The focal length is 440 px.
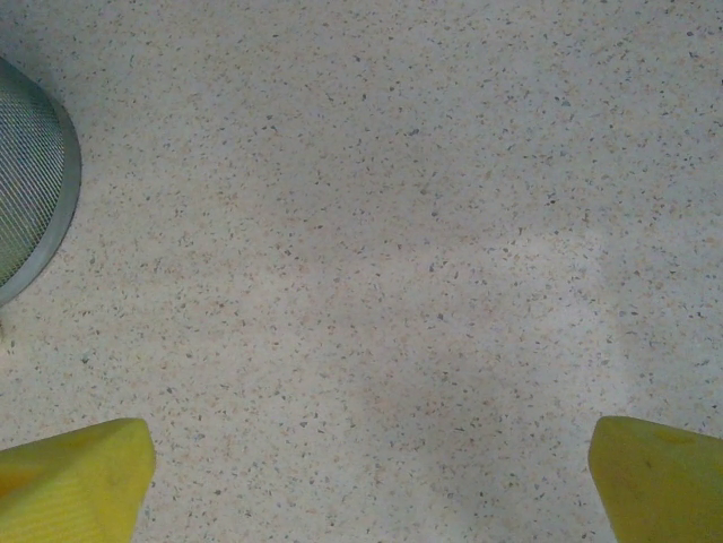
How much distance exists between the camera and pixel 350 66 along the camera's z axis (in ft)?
1.063

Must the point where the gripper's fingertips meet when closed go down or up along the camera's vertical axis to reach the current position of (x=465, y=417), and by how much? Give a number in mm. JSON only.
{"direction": "down", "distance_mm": 50}

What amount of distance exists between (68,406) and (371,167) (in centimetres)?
27.2

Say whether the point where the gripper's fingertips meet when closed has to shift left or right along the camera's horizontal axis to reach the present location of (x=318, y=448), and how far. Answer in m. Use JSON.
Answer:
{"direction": "left", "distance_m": 0.030}

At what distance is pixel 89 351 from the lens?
1.036 ft

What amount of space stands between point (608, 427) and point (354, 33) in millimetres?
325

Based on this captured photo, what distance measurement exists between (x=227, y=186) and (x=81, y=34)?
206mm

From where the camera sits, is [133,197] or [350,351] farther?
[133,197]

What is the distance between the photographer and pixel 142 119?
1.136 feet

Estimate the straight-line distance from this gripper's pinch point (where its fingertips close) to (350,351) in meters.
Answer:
0.192

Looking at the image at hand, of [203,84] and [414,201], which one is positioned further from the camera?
[203,84]

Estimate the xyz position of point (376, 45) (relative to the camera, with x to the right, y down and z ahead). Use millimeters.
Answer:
(10, -169, 324)

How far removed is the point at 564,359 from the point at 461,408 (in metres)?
0.068

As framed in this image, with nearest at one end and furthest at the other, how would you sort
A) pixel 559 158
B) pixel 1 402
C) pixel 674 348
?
pixel 674 348, pixel 559 158, pixel 1 402

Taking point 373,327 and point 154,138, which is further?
point 154,138

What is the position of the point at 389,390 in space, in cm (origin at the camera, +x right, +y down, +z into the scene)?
(1.6, 7.1, 27.5)

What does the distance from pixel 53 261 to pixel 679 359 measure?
431mm

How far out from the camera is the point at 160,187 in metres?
0.332

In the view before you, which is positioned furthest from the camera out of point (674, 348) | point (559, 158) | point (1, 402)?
point (1, 402)

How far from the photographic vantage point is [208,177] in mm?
326

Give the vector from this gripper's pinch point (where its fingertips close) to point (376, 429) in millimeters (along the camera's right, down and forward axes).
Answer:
(7, 60, 179)

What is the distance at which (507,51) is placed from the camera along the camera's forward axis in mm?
305

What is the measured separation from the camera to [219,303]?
0.306 m

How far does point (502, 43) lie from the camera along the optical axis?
1.008ft

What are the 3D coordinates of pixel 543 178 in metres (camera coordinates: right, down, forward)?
(0.117, -0.063, 0.284)

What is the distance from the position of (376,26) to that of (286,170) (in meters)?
0.128

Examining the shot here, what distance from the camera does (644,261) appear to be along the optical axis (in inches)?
10.41
